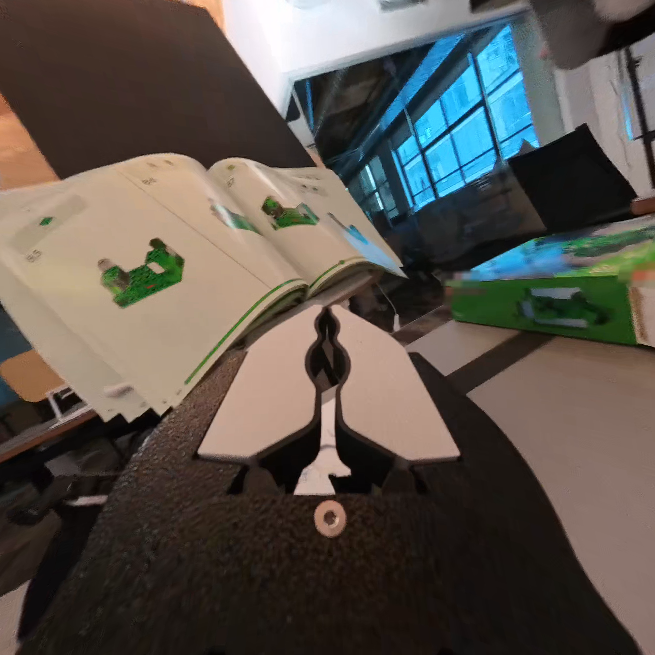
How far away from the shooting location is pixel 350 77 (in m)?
3.66

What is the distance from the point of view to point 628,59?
116.0 cm

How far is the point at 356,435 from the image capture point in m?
0.07

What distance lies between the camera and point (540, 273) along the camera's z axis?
0.34 meters

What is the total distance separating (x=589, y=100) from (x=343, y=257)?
4481 mm

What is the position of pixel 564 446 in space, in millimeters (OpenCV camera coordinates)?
(180, 91, 209)

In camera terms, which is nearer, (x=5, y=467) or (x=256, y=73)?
(x=5, y=467)

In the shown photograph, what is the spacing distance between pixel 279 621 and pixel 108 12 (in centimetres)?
52.2

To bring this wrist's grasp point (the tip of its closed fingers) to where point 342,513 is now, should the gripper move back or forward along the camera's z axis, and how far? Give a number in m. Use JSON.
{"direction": "back", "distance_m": 0.093}

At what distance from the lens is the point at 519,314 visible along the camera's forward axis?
1.231ft

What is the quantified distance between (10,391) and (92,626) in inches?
190.49

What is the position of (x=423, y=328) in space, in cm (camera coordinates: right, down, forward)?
(91.0, 0.8, 261.2)

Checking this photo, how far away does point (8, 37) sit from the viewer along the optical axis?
23.6 cm

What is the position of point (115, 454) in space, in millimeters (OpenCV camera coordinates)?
(-2076, 1248, 2691)

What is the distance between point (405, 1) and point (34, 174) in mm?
3656

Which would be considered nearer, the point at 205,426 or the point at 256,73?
the point at 205,426

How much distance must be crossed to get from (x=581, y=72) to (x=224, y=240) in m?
4.58

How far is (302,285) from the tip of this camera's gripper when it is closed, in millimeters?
81

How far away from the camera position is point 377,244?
36.8 centimetres

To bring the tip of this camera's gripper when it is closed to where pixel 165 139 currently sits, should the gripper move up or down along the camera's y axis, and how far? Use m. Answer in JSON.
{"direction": "up", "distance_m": 0.179}

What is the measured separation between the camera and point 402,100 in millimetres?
4316

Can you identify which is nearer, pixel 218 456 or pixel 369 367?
pixel 218 456

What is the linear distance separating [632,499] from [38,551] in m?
3.00

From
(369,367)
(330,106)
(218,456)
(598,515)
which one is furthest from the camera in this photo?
(330,106)

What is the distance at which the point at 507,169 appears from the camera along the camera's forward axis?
3453 millimetres

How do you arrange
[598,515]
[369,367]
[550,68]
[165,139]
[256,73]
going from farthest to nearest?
[550,68], [256,73], [165,139], [598,515], [369,367]

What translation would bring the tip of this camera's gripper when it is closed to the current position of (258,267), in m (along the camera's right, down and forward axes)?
(-0.050, -0.034, 0.056)
